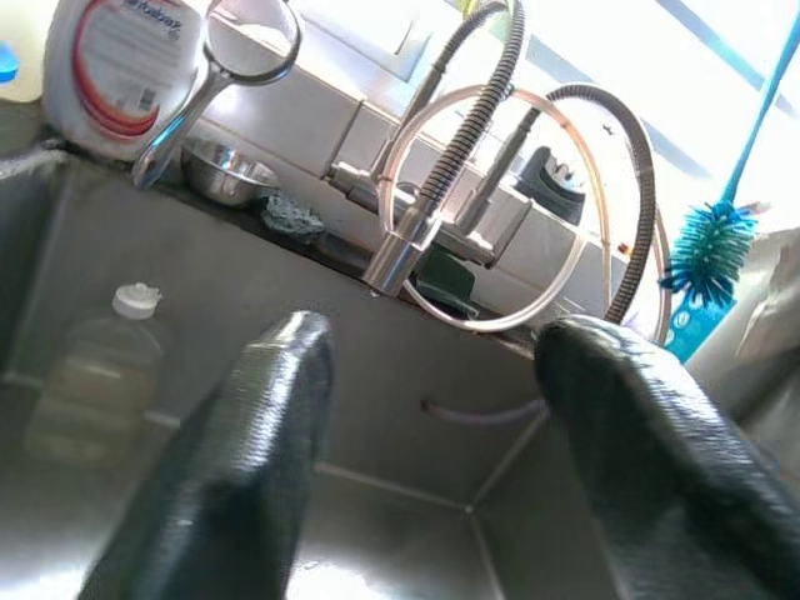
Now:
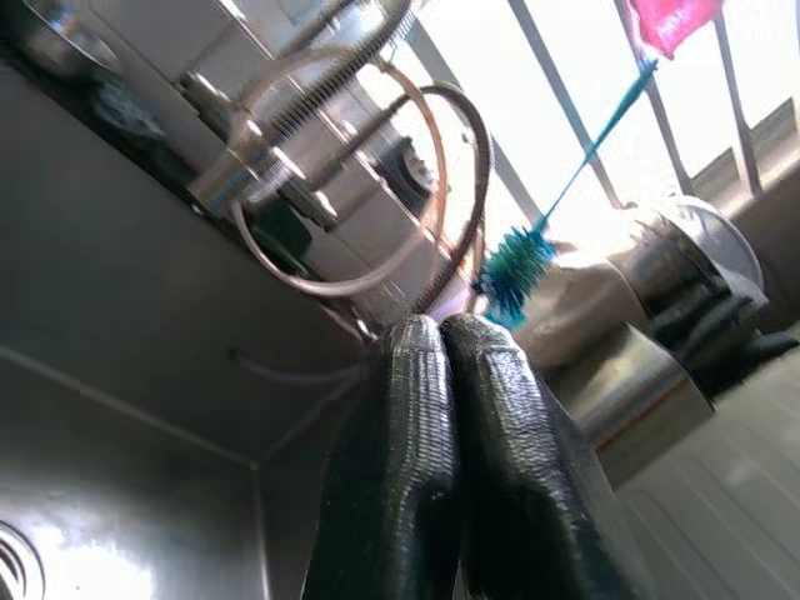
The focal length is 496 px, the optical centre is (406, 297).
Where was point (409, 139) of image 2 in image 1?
[546, 148]
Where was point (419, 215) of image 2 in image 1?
[578, 222]
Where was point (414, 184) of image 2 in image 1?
[563, 191]
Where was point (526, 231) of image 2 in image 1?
[710, 206]
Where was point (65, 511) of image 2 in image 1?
[322, 579]
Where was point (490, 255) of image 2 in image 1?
[675, 247]
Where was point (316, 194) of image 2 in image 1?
[470, 235]
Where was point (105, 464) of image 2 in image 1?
[342, 530]
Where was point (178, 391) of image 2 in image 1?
[386, 451]
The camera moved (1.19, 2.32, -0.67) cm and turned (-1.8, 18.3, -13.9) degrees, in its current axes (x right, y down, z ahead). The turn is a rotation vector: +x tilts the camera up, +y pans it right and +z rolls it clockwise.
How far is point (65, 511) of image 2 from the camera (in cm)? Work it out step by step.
Match in image 1: (322, 579)
Lens distortion: small
Without the rotation = (322, 579) rotated by (1.8, -18.3, 13.9) degrees = (72, 544)
Shift in y = 544 − 511 = 33 px
Pixels from centre = 544 − 297 = 247 px
Depth = (focal length × move down − pixels from centre × move ahead) / shift = (496 × 2.32 − 247 × (-0.67)) / 33 = (1150.72 − (-165.49)) / 33 = 1316.21 / 33 = 39.9 cm
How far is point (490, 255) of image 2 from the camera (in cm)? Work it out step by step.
Match in image 1: (675, 247)
Lens distortion: small
Without the rotation = (675, 247) rotated by (1.8, -18.3, 13.9) degrees = (502, 279)
Shift in y = 279 − 255 = 24 px
Pixels from centre = 279 − 297 = -18 px
Depth = (focal length × move down − pixels from centre × move ahead) / shift = (496 × 2.32 − (-18) × (-0.67)) / 24 = (1150.72 − 12.06) / 24 = 1138.66 / 24 = 47.4 cm
